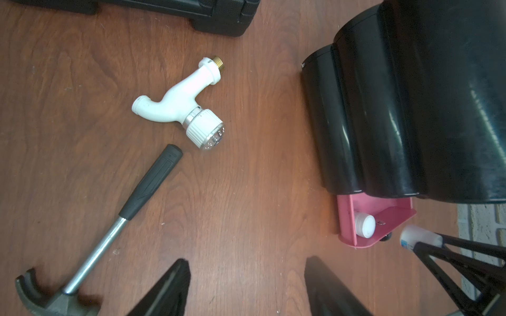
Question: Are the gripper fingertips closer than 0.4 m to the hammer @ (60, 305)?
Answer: Yes

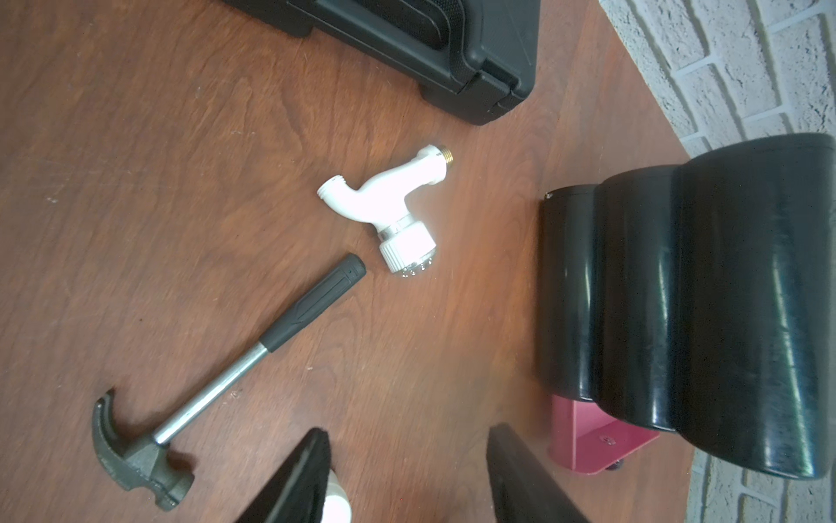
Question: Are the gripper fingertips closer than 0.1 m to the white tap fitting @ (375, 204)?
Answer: No

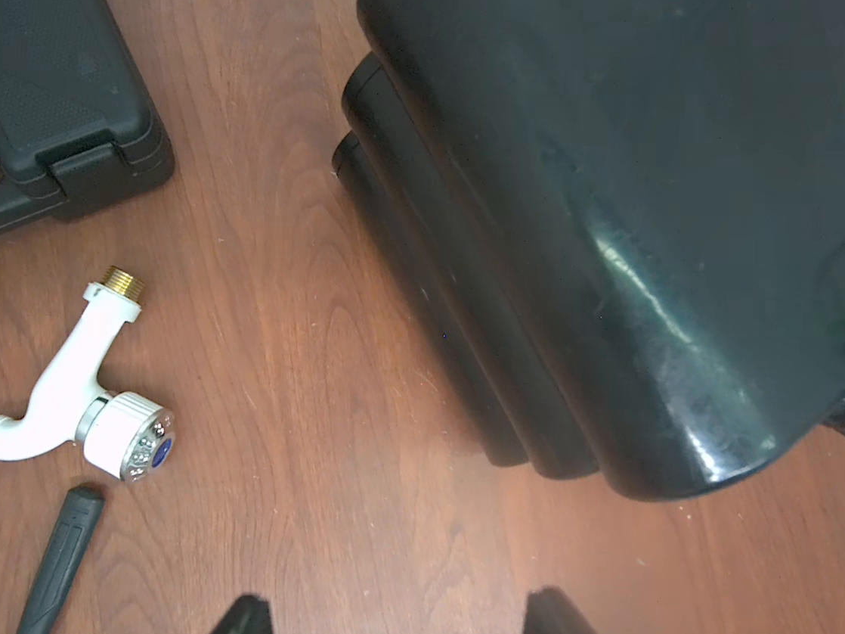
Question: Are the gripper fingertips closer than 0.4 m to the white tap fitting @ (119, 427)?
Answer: Yes

